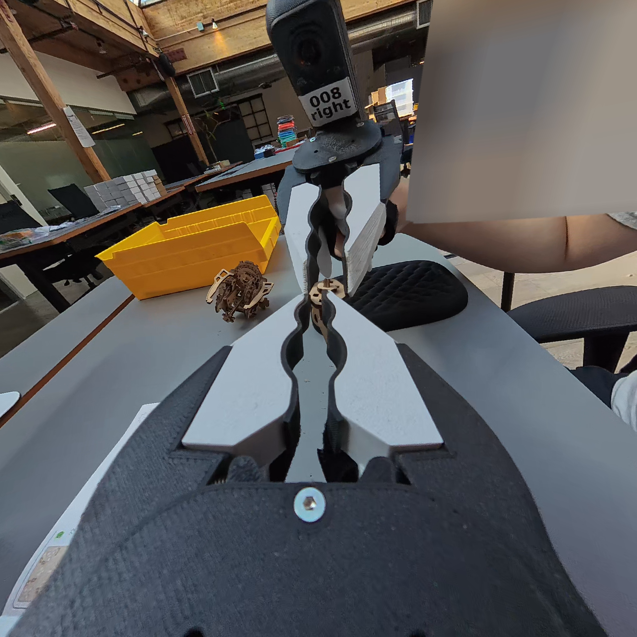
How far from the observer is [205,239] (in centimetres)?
45.4

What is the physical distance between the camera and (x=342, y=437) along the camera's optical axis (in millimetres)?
72

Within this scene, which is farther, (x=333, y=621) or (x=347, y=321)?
(x=347, y=321)

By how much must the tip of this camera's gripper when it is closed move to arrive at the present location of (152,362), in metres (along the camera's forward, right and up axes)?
(0.199, -0.218, -0.073)

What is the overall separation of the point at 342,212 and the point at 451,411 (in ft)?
0.644

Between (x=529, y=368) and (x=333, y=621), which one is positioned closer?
(x=333, y=621)

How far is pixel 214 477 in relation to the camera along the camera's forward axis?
59 mm

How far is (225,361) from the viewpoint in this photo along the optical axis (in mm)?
89

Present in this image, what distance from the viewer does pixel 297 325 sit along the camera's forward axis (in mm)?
105

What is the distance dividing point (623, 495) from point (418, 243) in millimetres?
391

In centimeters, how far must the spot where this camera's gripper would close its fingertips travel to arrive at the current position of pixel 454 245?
24.5

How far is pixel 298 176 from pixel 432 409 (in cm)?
20.6

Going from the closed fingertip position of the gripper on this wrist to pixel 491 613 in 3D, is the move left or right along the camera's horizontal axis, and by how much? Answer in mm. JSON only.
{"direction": "right", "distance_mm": 25}

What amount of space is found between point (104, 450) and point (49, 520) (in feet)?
0.183

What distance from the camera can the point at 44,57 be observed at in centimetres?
442.2

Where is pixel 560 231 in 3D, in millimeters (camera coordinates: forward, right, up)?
(300, 272, 98)

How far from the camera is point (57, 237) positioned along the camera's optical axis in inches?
70.22

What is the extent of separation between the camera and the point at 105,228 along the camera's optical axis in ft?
7.441

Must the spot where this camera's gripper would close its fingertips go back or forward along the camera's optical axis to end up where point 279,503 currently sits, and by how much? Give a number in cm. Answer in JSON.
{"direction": "back", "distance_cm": 10.2}

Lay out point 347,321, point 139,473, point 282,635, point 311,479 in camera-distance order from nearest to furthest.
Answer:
point 282,635
point 139,473
point 347,321
point 311,479

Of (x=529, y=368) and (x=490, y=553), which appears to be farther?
(x=529, y=368)

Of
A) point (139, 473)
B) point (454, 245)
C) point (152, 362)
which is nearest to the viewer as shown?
point (139, 473)

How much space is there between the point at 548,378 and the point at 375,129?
9.36 inches

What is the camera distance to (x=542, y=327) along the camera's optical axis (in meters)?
0.405

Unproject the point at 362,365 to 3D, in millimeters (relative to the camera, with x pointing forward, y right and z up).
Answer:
(87, 14, -15)

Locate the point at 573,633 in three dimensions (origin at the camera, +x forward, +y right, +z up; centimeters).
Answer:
(3.9, 3.8, -4.6)

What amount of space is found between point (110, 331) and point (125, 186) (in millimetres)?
2974
